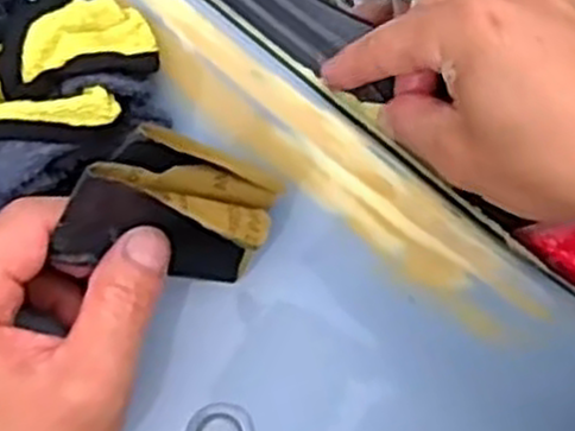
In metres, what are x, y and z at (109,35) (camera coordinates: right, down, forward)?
(-0.064, -0.066, 0.339)

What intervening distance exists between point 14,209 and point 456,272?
15.9 centimetres

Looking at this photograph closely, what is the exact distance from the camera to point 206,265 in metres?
0.33

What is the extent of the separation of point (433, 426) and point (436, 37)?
0.16 metres

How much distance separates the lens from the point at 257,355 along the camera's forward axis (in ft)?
1.18

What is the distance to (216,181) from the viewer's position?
0.31 m

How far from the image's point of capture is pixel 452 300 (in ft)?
1.16

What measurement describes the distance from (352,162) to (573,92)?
0.10m

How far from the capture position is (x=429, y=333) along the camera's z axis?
35.7 centimetres

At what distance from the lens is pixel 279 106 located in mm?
349

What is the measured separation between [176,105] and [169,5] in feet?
0.13

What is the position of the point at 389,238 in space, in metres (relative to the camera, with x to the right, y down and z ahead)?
(0.039, 0.008, 0.350)

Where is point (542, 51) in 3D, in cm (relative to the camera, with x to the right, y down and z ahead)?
(7.8, -5.0, 27.1)

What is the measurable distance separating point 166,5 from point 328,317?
13.5 cm

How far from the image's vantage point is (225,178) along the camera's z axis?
0.32 meters

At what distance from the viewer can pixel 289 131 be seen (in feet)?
1.15

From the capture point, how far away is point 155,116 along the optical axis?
35.5 centimetres

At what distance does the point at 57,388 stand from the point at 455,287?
14.8cm
